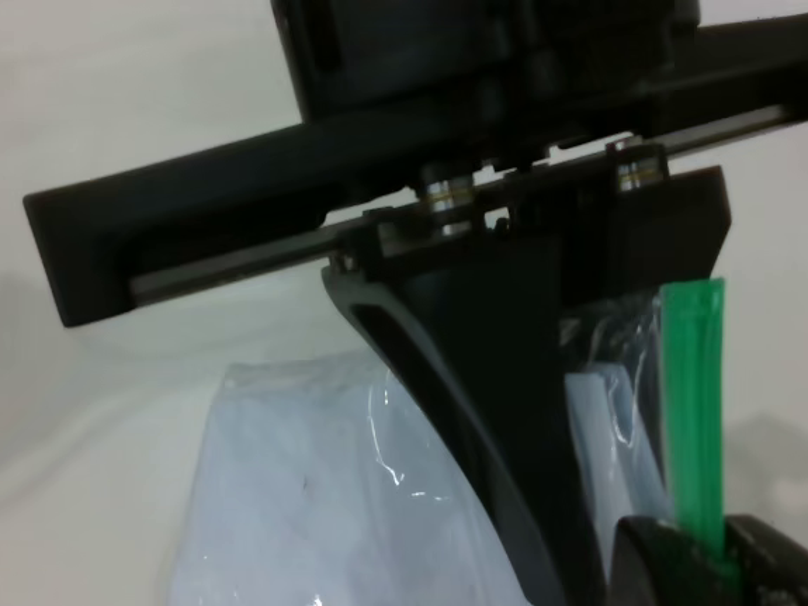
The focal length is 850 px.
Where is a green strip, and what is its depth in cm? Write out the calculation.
Pixel: (694, 408)
Edge pixels: (692, 281), (692, 533)
Size in the image = 533 - 281 = 252 px
True size ≈ 3.4 cm
Distance from the camera = focal length * true size / size in the image = 850 * 3.4 / 252 = 11.5 cm
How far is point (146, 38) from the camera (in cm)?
55.5
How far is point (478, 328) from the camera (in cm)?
12.6
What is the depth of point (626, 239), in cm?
13.8
